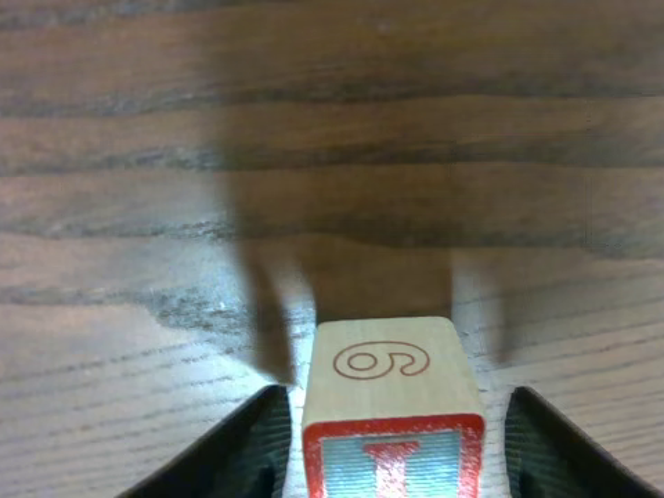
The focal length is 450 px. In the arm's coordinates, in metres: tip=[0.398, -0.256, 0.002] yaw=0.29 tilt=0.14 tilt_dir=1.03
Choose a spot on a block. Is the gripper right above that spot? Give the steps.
Block: pixel (394, 415)
Spot straight below the gripper: (388, 408)
Offset right in the image ≈ -0.001 m
Offset up in the image ≈ 0.016 m
Image right, in the arm's axes = (cos(yaw), sin(yaw)) = (cos(0.29), sin(0.29)) = (0.958, 0.286)
Image up, in the arm's axes = (-sin(yaw), cos(yaw)) = (-0.286, 0.958)
Move = offset right × image right + offset up × image up = -0.001 × (0.958, 0.286) + 0.016 × (-0.286, 0.958) = (-0.006, 0.015) m
New position = tip + move = (0.398, -0.256) + (-0.006, 0.015) = (0.392, -0.241) m
Distance to move = √((-0.006)² + 0.015²) = 0.016 m
Lined up (within 0.02 m)? 0.016 < 0.02, so yes
